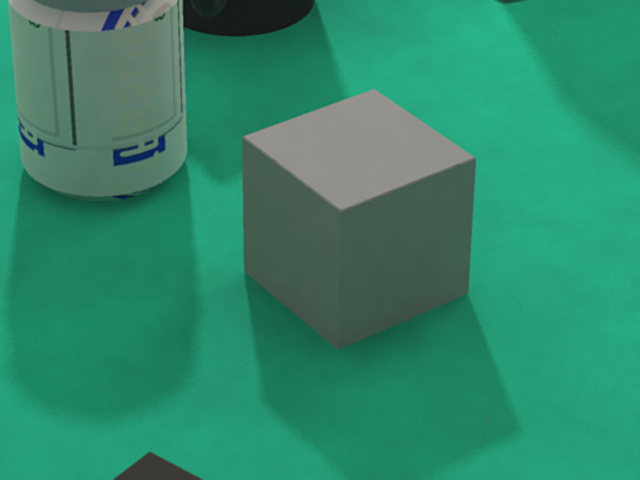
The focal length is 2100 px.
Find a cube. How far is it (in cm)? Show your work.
Position in the image: (357, 216)
Edge pixels: (321, 108), (398, 322)
Apparent size = √((398 - 321)² + (322 - 108)²) = 227 px
Physical size ≈ 7.9 cm
Depth = focal length · physical size / apparent size = 2100 · 7.9 / 227 = 73.1 cm
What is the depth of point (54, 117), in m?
0.76
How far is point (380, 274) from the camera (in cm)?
69.9
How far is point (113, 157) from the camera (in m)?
0.76
